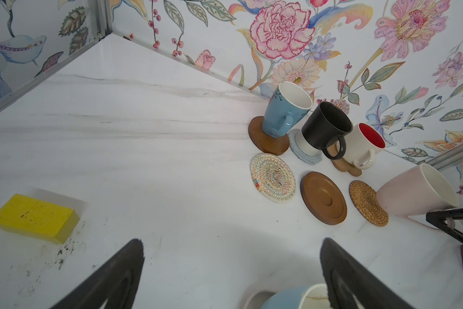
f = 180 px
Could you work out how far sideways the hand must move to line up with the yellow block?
left 20.8 cm
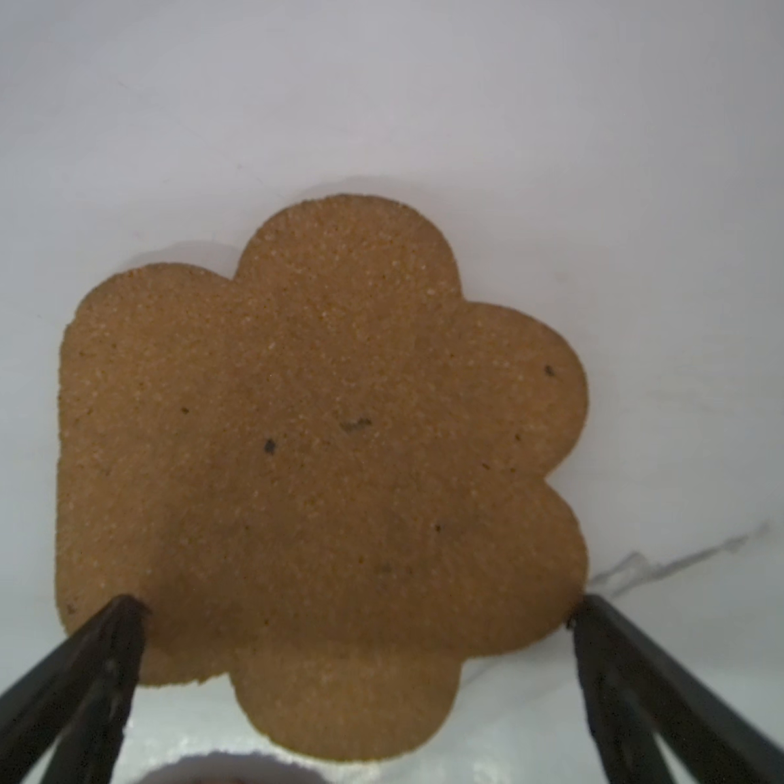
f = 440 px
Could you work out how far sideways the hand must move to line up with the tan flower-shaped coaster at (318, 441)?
left 0.9 cm
